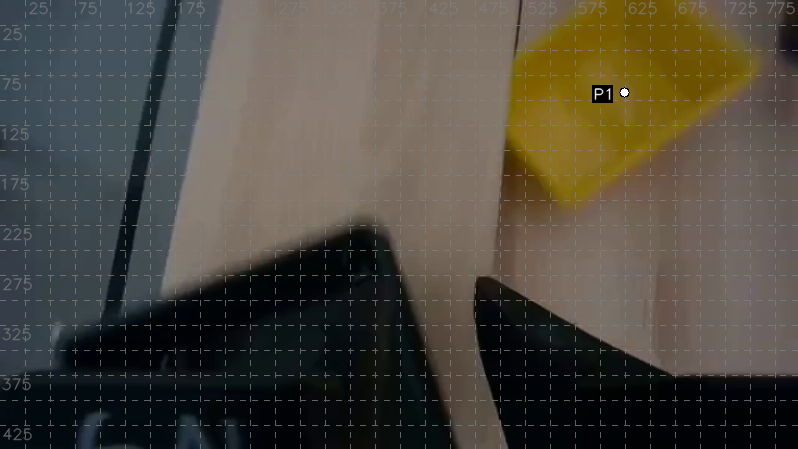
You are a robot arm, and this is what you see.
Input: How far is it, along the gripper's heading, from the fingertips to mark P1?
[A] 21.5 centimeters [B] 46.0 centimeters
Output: [A] 21.5 centimeters
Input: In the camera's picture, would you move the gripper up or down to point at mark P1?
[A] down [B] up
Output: [B] up
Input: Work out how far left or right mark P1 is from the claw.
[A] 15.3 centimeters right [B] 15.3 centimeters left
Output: [A] 15.3 centimeters right
